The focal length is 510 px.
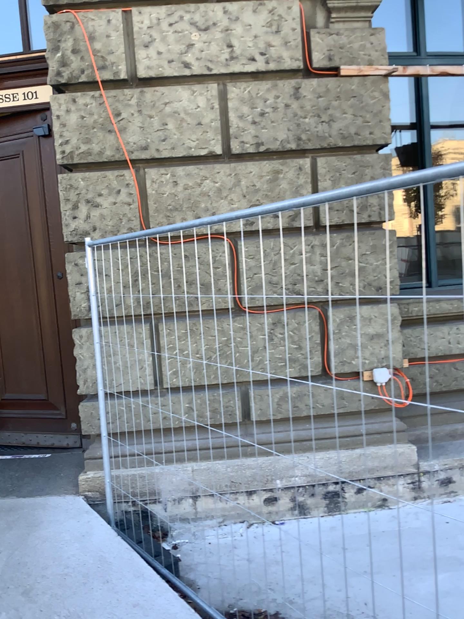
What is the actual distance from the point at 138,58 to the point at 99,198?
939mm

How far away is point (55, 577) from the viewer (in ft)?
8.30

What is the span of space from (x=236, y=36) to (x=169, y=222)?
1.29m

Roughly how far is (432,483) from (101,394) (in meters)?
2.37

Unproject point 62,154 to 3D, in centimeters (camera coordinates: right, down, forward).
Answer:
(-110, -96, 333)

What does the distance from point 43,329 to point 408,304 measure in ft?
9.79

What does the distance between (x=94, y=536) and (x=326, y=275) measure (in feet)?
6.74

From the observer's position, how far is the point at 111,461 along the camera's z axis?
11.5 ft

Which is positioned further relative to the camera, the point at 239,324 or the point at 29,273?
the point at 29,273

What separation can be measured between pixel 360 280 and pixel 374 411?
948 mm

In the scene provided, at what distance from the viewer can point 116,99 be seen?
3.33m

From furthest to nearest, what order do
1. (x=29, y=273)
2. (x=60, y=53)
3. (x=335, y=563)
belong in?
(x=29, y=273) > (x=60, y=53) > (x=335, y=563)

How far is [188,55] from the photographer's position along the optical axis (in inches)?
131

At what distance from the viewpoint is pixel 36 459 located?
13.0 ft

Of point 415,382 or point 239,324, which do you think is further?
point 415,382

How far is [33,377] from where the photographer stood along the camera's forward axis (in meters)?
4.44

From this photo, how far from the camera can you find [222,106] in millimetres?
3344

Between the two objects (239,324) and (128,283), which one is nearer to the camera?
(128,283)

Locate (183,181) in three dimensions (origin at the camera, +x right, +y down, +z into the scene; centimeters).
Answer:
(-31, -80, 336)

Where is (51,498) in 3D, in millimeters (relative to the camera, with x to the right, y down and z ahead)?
(-1183, 1282, 3354)

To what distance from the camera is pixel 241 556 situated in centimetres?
298

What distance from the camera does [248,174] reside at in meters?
3.38

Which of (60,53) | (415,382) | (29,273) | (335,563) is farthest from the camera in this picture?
(29,273)
